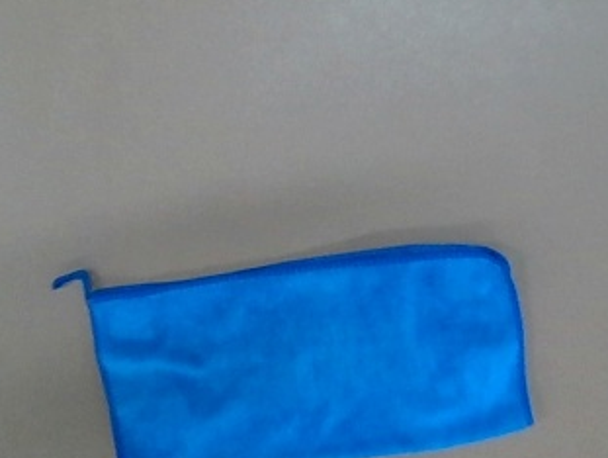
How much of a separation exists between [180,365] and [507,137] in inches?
10.67

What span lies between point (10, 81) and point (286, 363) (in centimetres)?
26.0

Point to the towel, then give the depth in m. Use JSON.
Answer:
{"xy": [311, 361], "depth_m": 0.525}

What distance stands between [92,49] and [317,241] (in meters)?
0.192

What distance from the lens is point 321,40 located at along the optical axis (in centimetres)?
48.5

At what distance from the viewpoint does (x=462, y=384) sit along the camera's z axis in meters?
0.518

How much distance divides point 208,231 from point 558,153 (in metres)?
0.240

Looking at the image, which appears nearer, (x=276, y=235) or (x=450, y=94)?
(x=450, y=94)

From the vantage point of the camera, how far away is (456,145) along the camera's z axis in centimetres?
49.6

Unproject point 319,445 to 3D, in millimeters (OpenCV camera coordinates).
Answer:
(11, 153, 535)

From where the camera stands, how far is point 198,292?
0.518m

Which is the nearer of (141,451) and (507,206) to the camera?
(507,206)

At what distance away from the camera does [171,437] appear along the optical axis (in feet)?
1.777

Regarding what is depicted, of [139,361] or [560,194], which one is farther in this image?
[139,361]

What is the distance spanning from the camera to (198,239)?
52.1cm

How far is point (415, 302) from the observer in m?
0.509

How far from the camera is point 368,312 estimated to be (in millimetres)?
513

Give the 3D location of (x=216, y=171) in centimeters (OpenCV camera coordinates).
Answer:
(-5.8, -3.8, 50.9)
